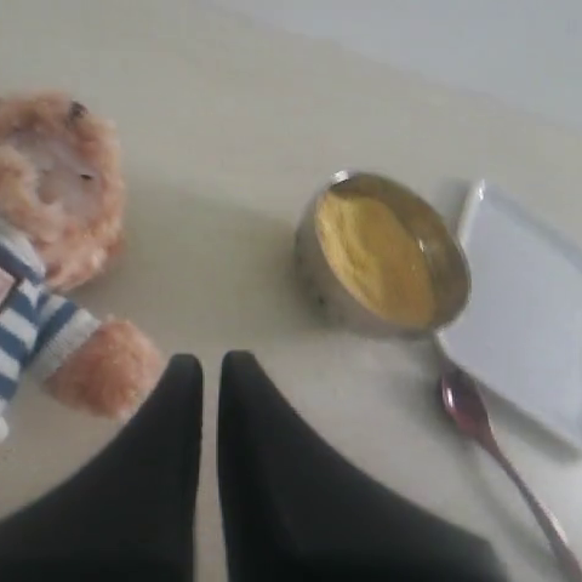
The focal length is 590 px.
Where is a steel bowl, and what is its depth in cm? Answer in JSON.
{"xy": [443, 254], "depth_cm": 44.6}
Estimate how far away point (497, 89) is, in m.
0.696
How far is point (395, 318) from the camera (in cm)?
41.0
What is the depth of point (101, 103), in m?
0.464
